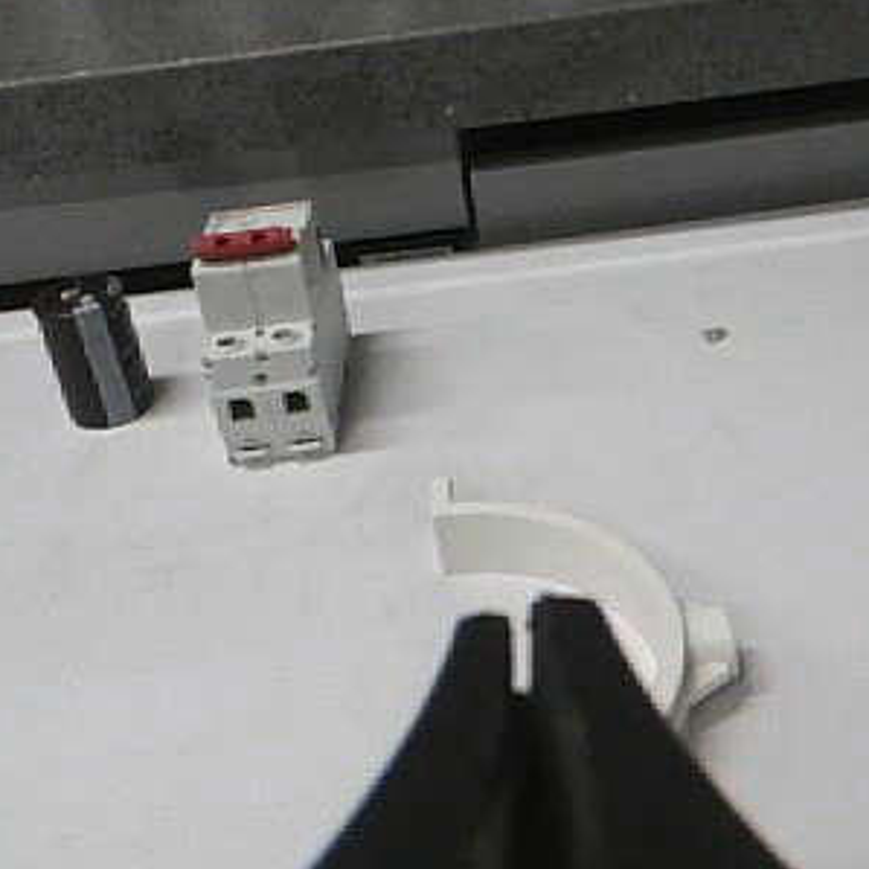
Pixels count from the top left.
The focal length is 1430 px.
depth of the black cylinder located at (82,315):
0.474 m
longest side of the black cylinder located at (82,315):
0.052 m
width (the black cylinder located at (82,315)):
0.027 m
